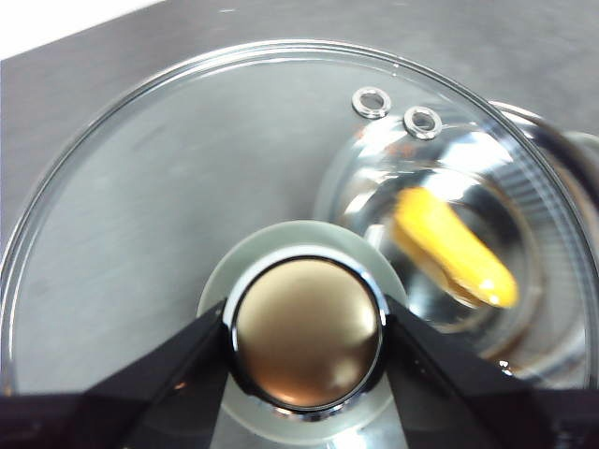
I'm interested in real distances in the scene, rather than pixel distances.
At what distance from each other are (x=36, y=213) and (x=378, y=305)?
138 mm

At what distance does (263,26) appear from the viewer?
1.793 ft

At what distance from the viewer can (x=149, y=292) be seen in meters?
0.437

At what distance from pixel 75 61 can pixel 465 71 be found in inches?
18.91

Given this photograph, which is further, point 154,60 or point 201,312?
point 154,60

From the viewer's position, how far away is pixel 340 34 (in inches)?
21.57

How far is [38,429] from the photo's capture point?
0.171 ft

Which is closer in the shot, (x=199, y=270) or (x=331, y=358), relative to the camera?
(x=331, y=358)

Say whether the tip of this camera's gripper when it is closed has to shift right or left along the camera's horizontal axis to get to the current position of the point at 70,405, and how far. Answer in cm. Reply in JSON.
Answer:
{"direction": "left", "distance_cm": 3.0}

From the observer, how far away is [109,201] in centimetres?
46.6

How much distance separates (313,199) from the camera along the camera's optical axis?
1.564 ft

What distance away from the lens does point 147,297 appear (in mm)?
435

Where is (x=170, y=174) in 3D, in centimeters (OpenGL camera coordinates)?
(-15.3, 5.7, -47.9)

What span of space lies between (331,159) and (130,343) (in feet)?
0.948

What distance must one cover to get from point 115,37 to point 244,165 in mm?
239

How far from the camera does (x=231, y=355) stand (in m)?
0.107

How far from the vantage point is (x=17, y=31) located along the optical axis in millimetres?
492

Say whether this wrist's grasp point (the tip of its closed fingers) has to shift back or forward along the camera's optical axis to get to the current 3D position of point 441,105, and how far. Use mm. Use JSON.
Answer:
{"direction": "forward", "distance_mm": 111}

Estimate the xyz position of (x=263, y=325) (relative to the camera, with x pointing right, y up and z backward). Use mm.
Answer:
(-11, -25, -106)

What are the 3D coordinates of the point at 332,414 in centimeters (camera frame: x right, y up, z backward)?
(0.6, -4.5, -10.2)

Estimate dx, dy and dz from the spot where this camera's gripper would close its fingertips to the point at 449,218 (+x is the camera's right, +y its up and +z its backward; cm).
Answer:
(11.9, 3.2, -22.2)

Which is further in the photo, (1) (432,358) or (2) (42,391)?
(2) (42,391)

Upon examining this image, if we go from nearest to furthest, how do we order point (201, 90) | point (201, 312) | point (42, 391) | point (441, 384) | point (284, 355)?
point (441, 384) → point (284, 355) → point (201, 312) → point (42, 391) → point (201, 90)

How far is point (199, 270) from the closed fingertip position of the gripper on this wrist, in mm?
333

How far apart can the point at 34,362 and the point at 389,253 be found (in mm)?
356

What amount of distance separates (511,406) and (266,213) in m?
0.416

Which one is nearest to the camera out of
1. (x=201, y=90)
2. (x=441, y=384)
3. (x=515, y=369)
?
(x=441, y=384)
